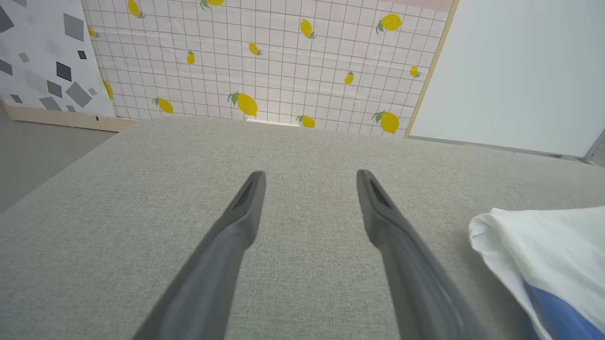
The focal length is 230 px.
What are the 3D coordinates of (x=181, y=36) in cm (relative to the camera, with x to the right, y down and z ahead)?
(-42.4, -43.4, 78.0)

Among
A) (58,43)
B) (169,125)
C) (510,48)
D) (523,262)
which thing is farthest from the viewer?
(510,48)

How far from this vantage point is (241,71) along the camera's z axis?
84.3 centimetres

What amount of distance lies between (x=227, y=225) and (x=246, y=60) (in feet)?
2.813

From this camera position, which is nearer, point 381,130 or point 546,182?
point 546,182

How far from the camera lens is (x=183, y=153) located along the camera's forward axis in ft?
1.042

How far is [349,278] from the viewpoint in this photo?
191 millimetres

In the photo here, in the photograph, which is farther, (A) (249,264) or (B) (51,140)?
(B) (51,140)

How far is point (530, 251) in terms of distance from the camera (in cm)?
18.1

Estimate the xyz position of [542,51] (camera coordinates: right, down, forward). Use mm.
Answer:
(971, -445, 880)

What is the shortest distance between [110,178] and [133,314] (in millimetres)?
182

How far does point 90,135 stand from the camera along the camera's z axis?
96.3cm

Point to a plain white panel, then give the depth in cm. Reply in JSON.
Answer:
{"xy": [520, 71], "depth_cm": 92.5}

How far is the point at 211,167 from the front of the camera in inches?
11.60

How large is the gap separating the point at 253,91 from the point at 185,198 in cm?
70.9

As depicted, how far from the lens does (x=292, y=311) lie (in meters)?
0.167

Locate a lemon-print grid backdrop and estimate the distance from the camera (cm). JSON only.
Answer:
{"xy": [284, 61], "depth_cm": 82.1}

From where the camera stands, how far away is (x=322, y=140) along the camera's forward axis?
1.284ft

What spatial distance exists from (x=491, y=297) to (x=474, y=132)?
114.6cm
